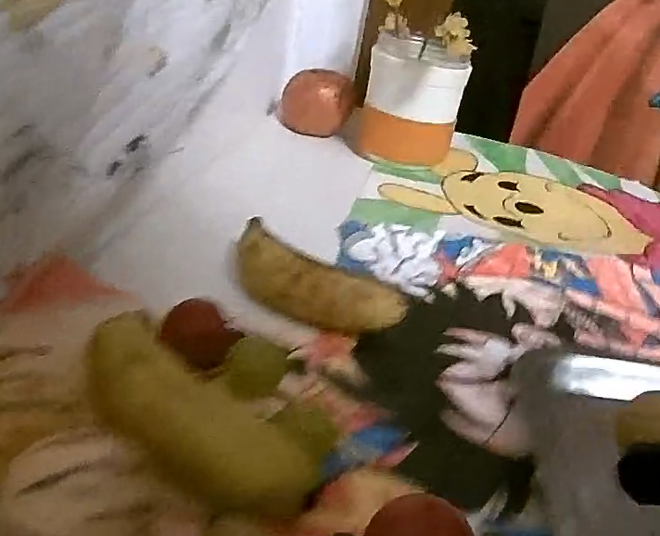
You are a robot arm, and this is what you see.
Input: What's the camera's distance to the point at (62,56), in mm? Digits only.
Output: 249
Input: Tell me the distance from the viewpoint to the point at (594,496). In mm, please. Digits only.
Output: 255
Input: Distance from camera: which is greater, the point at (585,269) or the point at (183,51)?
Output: point at (585,269)
